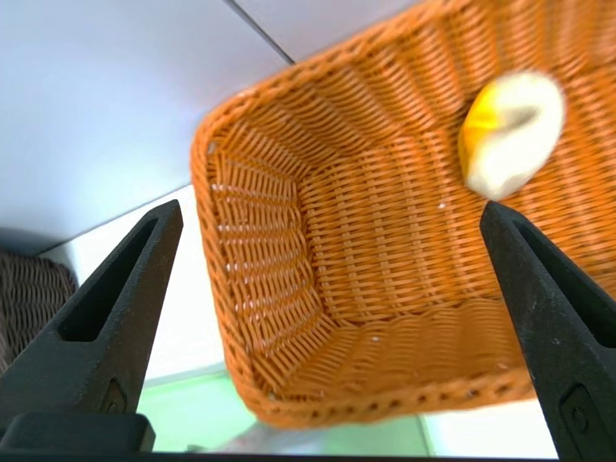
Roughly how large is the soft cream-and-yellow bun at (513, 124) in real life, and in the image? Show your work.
True size ≈ 7.4 cm
Edges: (478, 193), (540, 74)
Size in pixels = √((540 − 478)² + (193 − 74)²) = 134 px
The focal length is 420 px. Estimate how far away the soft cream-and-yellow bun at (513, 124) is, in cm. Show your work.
Depth = focal length × true size ÷ size in pixels = 420 × 7.4 ÷ 134 = 23.2 cm
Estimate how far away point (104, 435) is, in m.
0.058
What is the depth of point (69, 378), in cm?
6.8
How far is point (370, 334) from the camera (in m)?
0.274
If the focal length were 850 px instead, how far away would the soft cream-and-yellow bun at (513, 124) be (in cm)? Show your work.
Depth = focal length × true size ÷ size in pixels = 850 × 7.4 ÷ 134 = 46.9 cm
